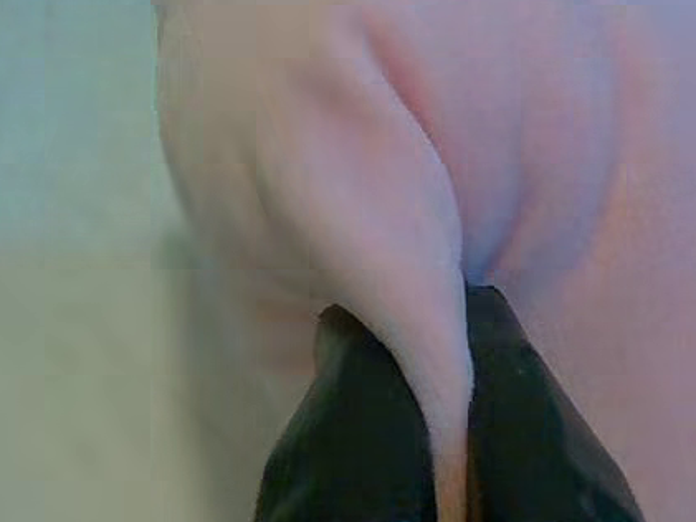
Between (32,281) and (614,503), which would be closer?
(614,503)

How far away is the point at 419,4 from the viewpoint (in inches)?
3.67

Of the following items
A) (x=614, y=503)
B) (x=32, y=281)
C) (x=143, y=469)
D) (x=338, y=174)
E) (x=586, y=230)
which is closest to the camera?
(x=614, y=503)

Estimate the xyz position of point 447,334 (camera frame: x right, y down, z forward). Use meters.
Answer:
(0.010, 0.008, 0.069)

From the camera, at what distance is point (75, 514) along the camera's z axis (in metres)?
0.281

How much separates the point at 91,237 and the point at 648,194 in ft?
1.206

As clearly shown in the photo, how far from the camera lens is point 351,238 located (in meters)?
0.075

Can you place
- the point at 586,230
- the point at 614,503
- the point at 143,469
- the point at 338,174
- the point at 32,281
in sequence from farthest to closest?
the point at 32,281
the point at 143,469
the point at 586,230
the point at 338,174
the point at 614,503

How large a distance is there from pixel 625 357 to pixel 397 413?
2.00 inches

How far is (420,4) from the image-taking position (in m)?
0.093

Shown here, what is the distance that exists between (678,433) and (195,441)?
25.3 cm

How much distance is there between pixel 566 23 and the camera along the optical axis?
0.102 meters

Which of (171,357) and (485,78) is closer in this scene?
(485,78)

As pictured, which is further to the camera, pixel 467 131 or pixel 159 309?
pixel 159 309

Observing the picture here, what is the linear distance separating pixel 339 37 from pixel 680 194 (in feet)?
0.206

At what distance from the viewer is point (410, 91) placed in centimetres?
9.0

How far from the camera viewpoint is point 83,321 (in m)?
0.361

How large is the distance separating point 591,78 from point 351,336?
2.37 inches

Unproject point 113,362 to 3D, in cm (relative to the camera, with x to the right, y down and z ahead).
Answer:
(-11.8, 5.1, 34.2)

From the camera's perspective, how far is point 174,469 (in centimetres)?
30.0

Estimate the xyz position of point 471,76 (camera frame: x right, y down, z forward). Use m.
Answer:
(0.017, -0.026, 0.092)

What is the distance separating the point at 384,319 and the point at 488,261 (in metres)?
0.031

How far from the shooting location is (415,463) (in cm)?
6.2
